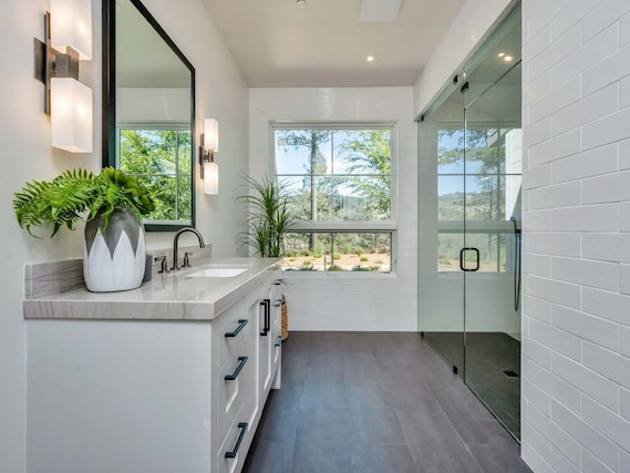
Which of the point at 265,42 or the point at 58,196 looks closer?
the point at 58,196

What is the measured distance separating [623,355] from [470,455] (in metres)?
0.99

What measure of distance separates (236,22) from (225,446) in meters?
2.86

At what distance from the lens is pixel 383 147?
3.97 meters

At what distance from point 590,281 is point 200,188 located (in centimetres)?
229

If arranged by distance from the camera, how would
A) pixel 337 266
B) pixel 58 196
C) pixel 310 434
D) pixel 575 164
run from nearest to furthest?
pixel 58 196, pixel 575 164, pixel 310 434, pixel 337 266

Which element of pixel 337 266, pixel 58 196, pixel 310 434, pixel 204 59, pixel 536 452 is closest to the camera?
pixel 58 196

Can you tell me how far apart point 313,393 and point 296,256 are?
5.99ft

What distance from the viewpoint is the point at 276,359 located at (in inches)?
92.4

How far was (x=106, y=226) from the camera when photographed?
47.3 inches

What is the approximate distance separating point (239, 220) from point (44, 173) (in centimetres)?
243

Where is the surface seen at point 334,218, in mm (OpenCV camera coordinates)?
(229, -202, 3958)

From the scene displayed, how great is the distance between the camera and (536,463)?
1607 mm

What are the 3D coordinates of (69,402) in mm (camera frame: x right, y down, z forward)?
(-761, 514, 1090)

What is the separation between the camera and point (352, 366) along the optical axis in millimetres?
2904

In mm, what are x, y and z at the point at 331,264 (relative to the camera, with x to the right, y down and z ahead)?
(193, 317, 3986)

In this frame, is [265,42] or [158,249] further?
[265,42]

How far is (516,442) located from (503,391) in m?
0.29

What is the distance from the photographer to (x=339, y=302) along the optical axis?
12.8 ft

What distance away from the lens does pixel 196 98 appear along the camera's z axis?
244 centimetres

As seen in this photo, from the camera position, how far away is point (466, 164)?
2.63 m

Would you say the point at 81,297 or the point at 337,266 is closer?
the point at 81,297

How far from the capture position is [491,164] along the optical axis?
7.30ft
